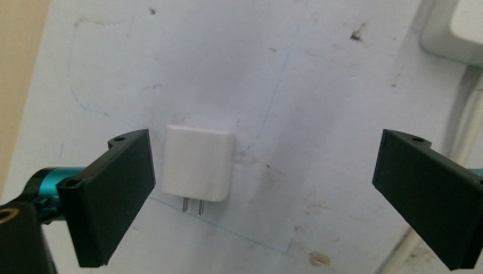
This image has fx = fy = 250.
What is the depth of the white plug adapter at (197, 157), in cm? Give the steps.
True size ≈ 4.9 cm
Opposite edges: (193, 198), (201, 129)
Size in the image = √((201 - 193)² + (198 - 129)²) = 69 px
Distance = focal length · true size / size in the image = 250 · 4.9 / 69 = 17.8 cm
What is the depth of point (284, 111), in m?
0.183
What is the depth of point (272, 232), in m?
0.191
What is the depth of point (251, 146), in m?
0.189
